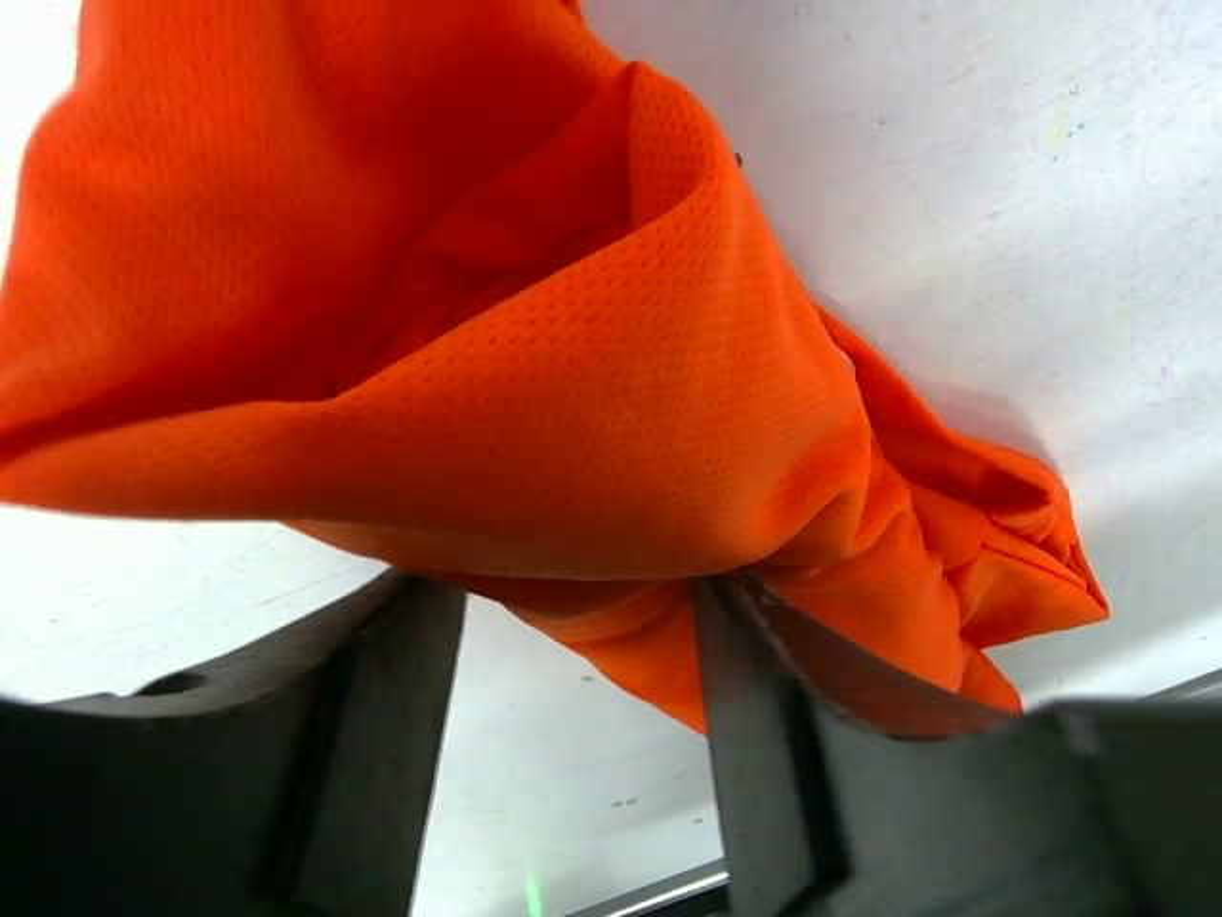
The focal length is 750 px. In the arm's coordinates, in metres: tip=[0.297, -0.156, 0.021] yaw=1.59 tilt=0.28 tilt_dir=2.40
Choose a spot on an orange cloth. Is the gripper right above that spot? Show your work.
Orange cloth: at (417, 281)
Where the gripper would land: (578, 552)
Offset right in the picture ≈ -0.022 m
Offset up in the picture ≈ 0.061 m
Picture right, in the arm's axes = (cos(yaw), sin(yaw)) = (cos(1.59), sin(1.59)) = (-0.019, 1.000)
Picture up, in the arm's axes = (-sin(yaw), cos(yaw)) = (-1.000, -0.019)
Move = offset right × picture right + offset up × picture up = -0.022 × (-0.019, 1.000) + 0.061 × (-1.000, -0.019) = (-0.061, -0.023) m
Goal = tip + move = (0.297, -0.156) + (-0.061, -0.023) = (0.236, -0.179) m
Length of the move = √((-0.061)² + (-0.023)²) = 0.065 m
Lined up (within 0.02 m)? 0.065 ≥ 0.02, so no
